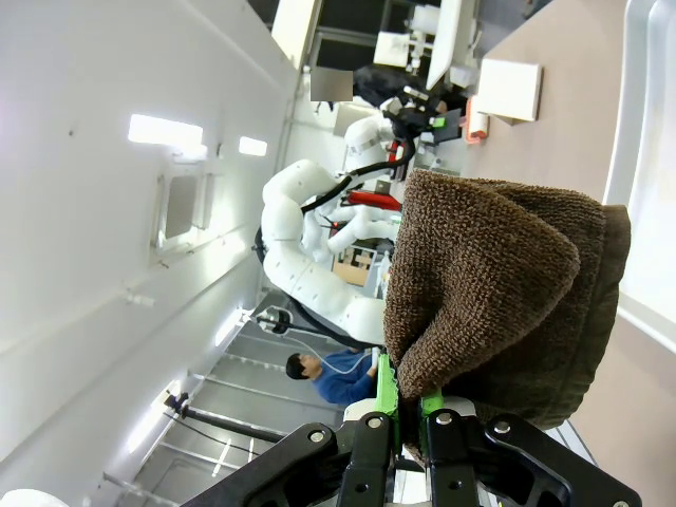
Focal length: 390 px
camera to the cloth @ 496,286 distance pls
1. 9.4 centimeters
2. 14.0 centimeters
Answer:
1.
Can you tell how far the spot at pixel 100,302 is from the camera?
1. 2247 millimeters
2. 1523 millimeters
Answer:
1.
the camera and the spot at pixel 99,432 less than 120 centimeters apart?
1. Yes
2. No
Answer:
2.
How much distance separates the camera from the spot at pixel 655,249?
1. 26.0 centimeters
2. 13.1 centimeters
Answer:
1.
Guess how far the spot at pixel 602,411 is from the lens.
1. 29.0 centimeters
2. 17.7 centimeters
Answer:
1.
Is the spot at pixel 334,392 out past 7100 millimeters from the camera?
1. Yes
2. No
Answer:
2.
